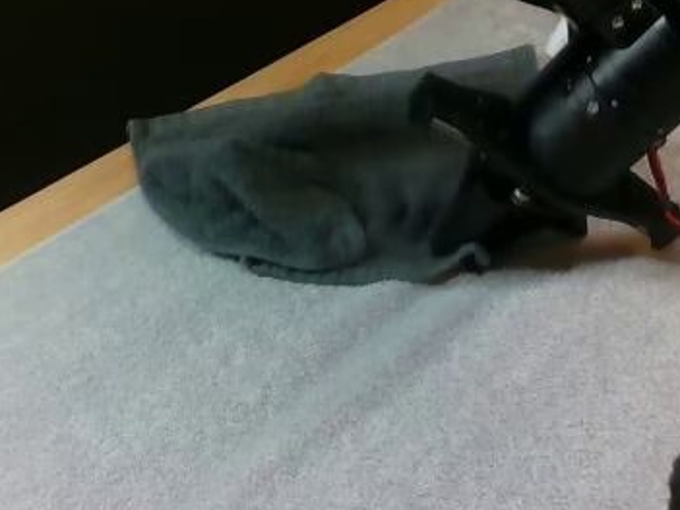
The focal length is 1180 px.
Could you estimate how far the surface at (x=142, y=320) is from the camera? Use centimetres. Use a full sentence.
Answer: The range from the camera to the surface at (x=142, y=320) is 63.6 cm.
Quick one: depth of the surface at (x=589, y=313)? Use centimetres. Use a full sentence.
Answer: The range from the camera to the surface at (x=589, y=313) is 60.2 cm.
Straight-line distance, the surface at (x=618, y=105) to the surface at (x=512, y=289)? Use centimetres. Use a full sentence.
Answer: Taking depth into account, the surface at (x=618, y=105) and the surface at (x=512, y=289) are 12.0 cm apart.
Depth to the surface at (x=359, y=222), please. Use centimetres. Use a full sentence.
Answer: The range from the camera to the surface at (x=359, y=222) is 66.1 cm.
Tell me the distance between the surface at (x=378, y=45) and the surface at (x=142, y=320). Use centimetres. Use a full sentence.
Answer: The surface at (x=378, y=45) and the surface at (x=142, y=320) sit about 30.2 cm from each other.
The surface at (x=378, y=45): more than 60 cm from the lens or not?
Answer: Yes.
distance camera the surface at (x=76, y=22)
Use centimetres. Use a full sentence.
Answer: In camera coordinates, the surface at (x=76, y=22) has a depth of 112.2 cm.
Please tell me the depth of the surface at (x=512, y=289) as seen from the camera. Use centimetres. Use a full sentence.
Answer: Looking through the camera, the surface at (x=512, y=289) is about 62.1 cm away.
